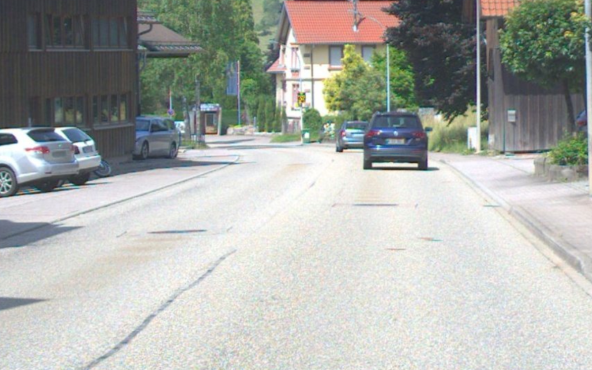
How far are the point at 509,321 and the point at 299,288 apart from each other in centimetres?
329

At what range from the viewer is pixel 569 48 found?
4827cm

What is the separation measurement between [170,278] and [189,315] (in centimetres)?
425

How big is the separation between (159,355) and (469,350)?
2.07 metres

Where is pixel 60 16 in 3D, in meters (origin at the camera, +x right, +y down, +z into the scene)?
(-6.79, -4.84, 68.55)

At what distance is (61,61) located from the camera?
68.6m

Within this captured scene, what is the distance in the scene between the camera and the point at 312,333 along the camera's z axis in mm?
16500

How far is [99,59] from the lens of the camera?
71773 mm

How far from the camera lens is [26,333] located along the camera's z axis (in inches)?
657

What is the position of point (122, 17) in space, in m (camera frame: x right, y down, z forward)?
(-5.42, -5.20, 74.20)

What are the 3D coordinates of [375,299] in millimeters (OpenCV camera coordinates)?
(656, 932, 19530)

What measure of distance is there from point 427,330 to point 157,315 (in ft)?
6.92

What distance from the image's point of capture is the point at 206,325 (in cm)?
1698

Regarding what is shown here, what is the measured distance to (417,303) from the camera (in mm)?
19196

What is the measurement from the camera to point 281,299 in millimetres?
19432

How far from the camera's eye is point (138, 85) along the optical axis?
2975 inches
